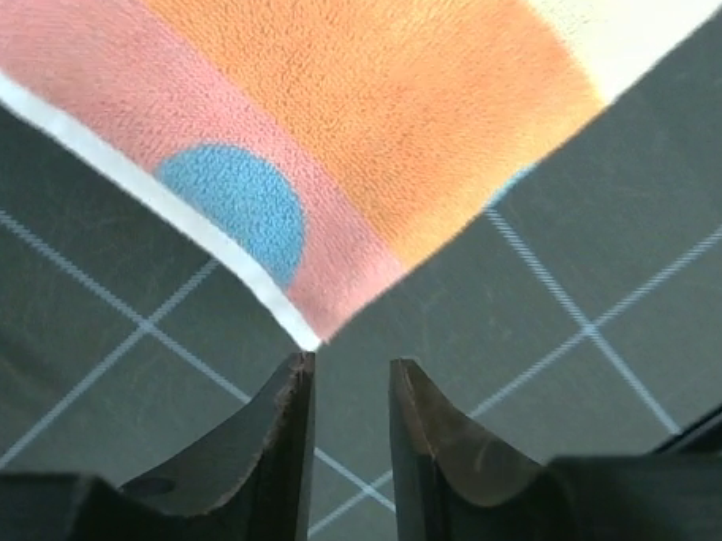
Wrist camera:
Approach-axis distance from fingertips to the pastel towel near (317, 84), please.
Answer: 5.2 cm
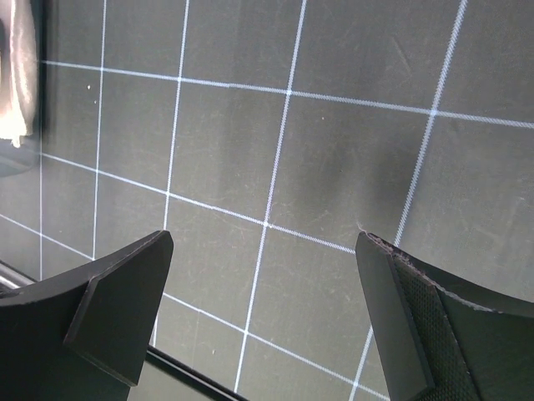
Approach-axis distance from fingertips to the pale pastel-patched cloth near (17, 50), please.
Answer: 26.2 cm
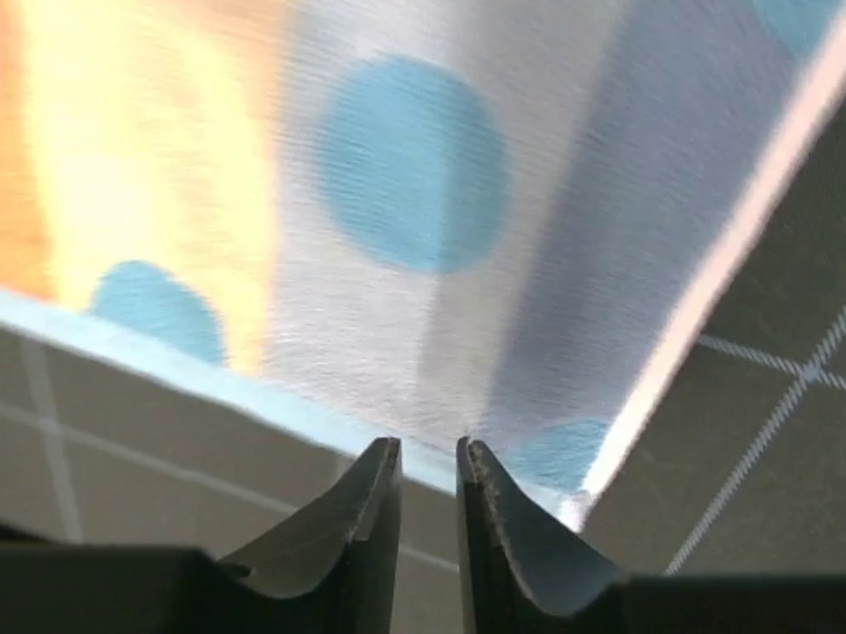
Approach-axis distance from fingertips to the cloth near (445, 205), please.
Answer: 4.4 cm
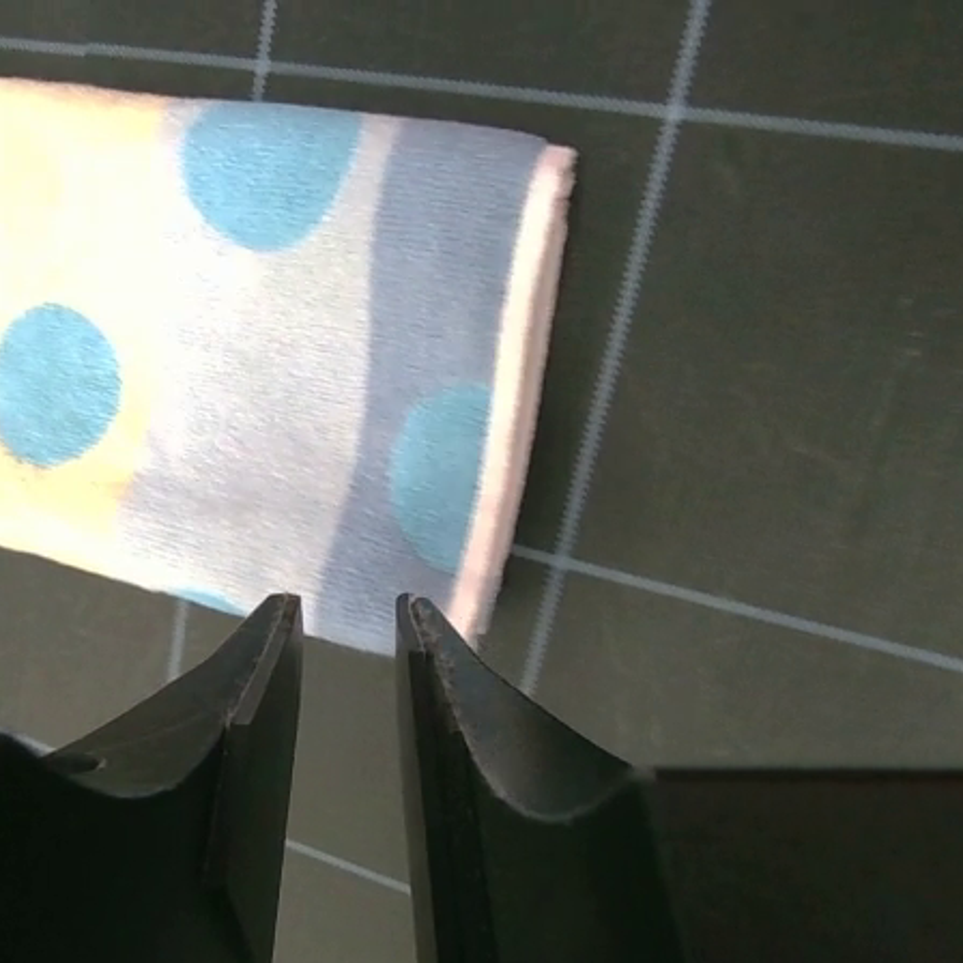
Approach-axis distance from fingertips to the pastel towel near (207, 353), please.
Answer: 8.8 cm
